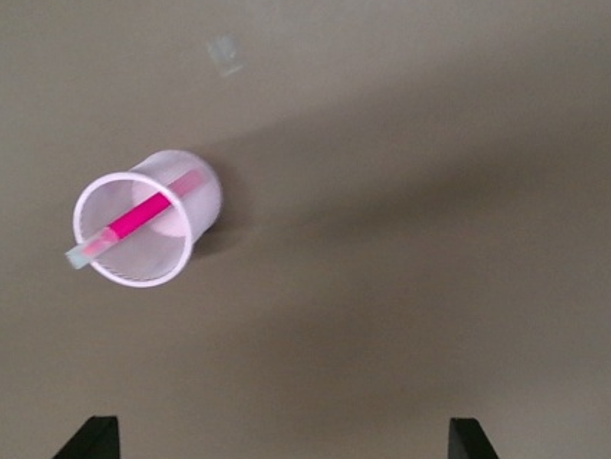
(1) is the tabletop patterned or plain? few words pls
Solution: plain, no printed pattern
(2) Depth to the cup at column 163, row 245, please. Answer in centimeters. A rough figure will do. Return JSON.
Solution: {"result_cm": 49}
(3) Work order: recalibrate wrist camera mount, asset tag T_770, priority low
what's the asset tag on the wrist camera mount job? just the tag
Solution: T_770
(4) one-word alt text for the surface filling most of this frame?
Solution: tabletop
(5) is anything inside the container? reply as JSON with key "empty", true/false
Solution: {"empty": false}
